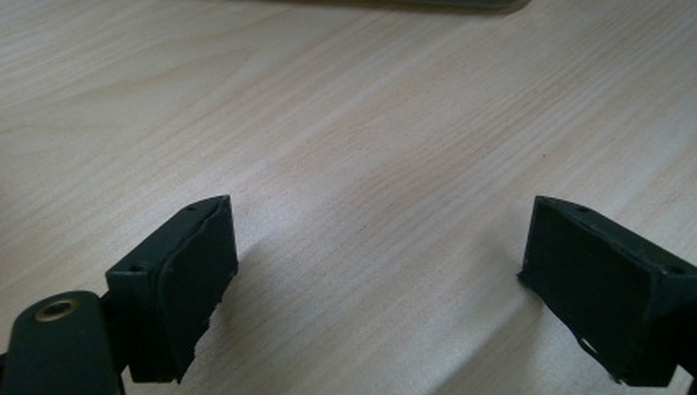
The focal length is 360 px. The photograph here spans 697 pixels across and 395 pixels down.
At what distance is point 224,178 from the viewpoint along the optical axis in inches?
4.60

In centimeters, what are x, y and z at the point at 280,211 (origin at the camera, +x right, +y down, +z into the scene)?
(-2.1, 0.4, 11.1)

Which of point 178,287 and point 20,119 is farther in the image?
point 20,119

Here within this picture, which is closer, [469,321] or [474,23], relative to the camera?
[469,321]

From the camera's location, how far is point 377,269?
0.337 ft

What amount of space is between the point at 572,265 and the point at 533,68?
3.68 inches

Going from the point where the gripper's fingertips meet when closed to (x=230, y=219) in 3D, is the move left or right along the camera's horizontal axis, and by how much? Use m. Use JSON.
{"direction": "left", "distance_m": 0.038}

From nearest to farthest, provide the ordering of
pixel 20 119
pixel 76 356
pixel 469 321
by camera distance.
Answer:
pixel 76 356
pixel 469 321
pixel 20 119

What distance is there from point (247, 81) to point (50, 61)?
0.268ft

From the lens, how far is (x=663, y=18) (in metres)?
0.151

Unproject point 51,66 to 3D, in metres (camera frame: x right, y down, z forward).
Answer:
(-0.118, -0.052, 0.141)

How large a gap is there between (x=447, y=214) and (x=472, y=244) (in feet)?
0.038

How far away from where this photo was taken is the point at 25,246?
0.106 metres

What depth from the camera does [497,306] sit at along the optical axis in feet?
0.320

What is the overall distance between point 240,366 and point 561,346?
83 millimetres

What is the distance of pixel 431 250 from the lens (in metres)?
0.105

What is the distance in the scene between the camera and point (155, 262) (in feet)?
0.196

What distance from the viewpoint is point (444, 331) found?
0.095 m

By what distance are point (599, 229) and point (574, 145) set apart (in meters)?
0.061

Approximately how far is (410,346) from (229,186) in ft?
0.238

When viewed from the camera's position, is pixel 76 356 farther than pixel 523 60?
No

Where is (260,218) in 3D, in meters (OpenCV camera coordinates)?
(-0.027, 0.006, 0.110)

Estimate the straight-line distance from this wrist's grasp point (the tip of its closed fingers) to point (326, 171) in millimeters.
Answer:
24

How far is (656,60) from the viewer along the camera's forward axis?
5.51 inches

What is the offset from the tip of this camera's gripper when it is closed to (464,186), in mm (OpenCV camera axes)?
(28, -11, 1)

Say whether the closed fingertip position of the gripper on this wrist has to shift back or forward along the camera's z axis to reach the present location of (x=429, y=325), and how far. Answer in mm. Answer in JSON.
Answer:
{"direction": "back", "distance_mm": 18}

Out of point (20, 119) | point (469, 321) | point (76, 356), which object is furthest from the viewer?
point (20, 119)
